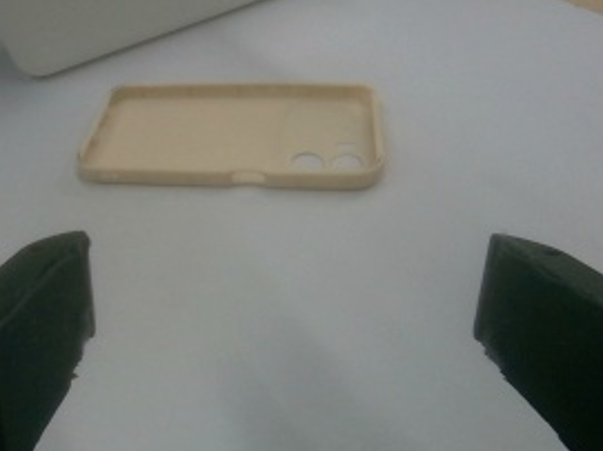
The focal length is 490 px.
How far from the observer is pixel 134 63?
0.334 meters

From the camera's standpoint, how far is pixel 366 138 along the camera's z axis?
28.2 centimetres

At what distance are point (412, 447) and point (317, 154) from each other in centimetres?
15.6

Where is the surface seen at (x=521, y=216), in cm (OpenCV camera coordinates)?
(10.4, -0.4, 24.6)

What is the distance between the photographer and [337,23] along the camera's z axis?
1.208ft

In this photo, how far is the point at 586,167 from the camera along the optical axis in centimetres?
26.8

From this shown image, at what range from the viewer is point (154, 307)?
20.8cm

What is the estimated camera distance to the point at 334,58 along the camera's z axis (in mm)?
336

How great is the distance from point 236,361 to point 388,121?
6.76 inches

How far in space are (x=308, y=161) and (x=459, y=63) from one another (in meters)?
0.137

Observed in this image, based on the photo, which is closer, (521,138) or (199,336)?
(199,336)

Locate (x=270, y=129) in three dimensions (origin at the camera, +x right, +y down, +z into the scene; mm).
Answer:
(-19, -57, 286)

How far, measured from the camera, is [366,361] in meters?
0.196

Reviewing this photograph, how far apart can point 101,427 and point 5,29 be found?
261 mm

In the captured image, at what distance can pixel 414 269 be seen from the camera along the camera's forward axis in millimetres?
225

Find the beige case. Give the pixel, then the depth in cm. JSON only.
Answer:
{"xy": [236, 132], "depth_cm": 28.5}

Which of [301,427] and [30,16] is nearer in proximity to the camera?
[301,427]

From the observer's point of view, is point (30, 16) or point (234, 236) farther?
point (30, 16)
